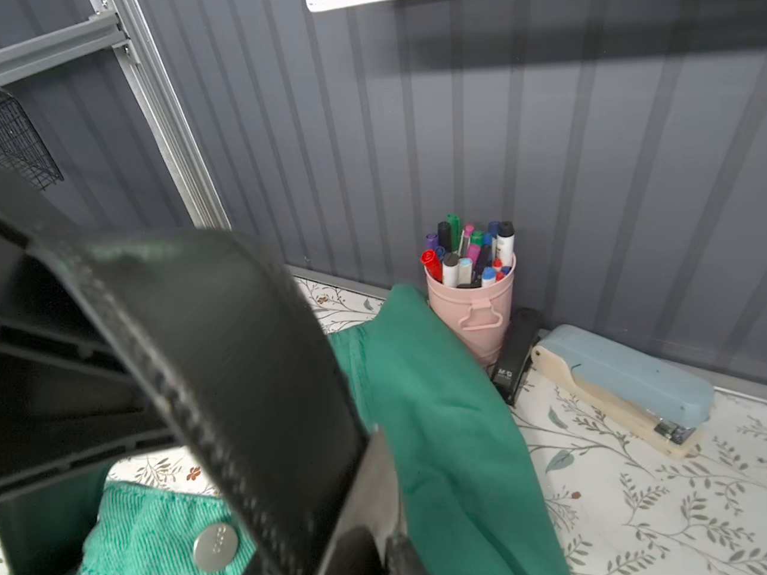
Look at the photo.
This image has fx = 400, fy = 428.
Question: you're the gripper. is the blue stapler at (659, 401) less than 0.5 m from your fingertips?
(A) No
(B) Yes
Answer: B

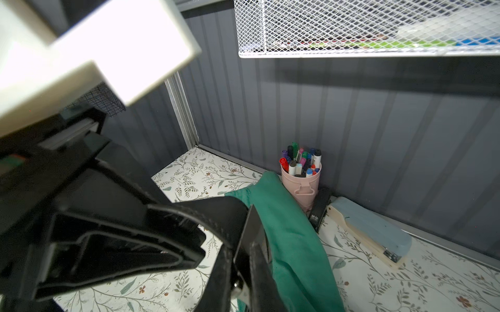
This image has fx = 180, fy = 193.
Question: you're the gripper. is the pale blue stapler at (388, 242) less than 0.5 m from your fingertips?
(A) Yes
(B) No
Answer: A

